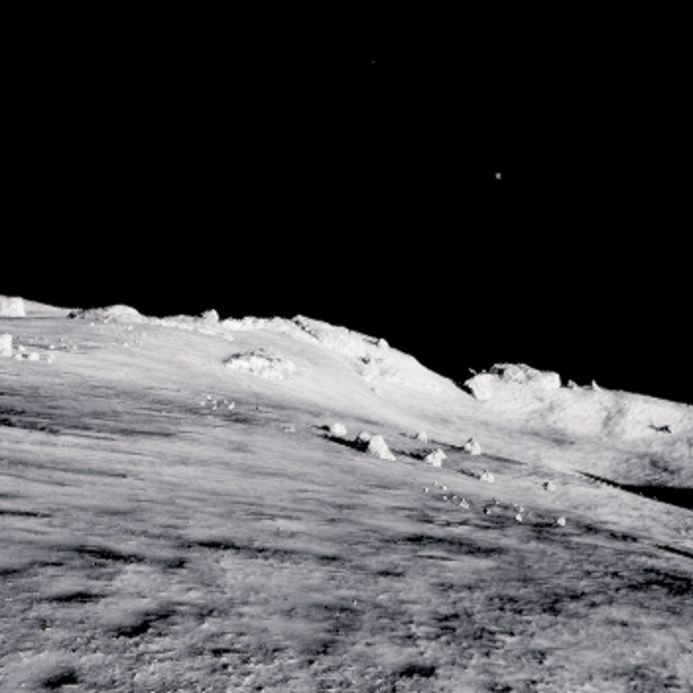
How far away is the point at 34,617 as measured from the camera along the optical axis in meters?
6.79

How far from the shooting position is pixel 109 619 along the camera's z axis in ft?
23.4

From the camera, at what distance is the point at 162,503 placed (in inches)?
531

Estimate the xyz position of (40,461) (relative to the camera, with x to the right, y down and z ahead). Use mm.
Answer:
(-7502, 2865, 15307)

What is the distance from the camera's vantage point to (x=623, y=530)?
95.2 ft

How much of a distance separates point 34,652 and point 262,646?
2.43 m

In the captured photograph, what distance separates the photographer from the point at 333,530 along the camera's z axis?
14.2 m

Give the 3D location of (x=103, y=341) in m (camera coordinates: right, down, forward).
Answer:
(-24.83, -0.29, 63.64)

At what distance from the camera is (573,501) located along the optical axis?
39.3m

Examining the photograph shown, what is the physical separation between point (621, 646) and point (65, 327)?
219ft

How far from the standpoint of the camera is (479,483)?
3587 centimetres

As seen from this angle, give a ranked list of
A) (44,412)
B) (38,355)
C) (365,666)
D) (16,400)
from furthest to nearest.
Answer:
(38,355)
(16,400)
(44,412)
(365,666)

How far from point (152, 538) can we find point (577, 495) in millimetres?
36886

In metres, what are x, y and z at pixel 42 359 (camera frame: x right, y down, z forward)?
(-22.75, 1.11, 46.58)

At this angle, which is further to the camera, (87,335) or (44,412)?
(87,335)

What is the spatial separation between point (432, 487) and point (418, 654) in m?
20.6

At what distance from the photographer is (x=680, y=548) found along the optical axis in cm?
2617

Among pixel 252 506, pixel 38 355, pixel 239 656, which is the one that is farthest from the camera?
pixel 38 355

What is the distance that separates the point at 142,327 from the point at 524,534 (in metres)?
66.3

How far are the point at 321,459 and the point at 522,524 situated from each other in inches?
418

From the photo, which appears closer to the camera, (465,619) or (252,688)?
(252,688)

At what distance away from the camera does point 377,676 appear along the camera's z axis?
713 centimetres
